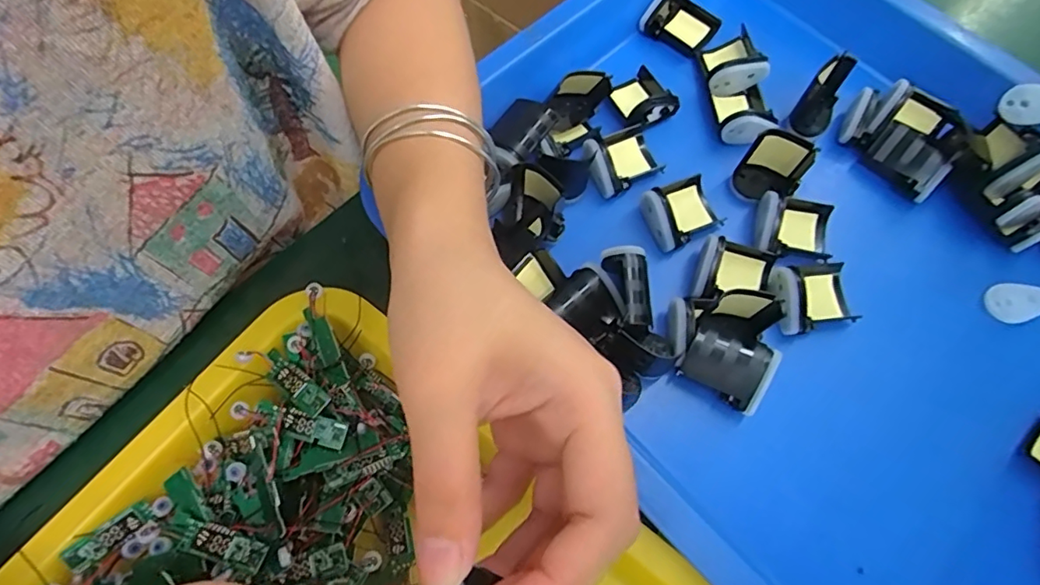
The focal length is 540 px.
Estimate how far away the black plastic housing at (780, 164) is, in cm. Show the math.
Endpoints: (793, 133), (751, 199)
Real span ≈ 4.4 cm
Span in pixels = sqrt((793 - 751)^2 + (199 - 133)^2) = 78 px
Distance = focal length * real span / span in pixels = 540 * 4.4 / 78 = 30.5 cm
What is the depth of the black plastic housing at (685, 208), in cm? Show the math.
Endpoints: (647, 226), (706, 199)
Real span ≈ 3.7 cm
Span in pixels = sqrt((706 - 647)^2 + (226 - 199)^2) = 65 px
Distance = focal length * real span / span in pixels = 540 * 3.7 / 65 = 30.7 cm
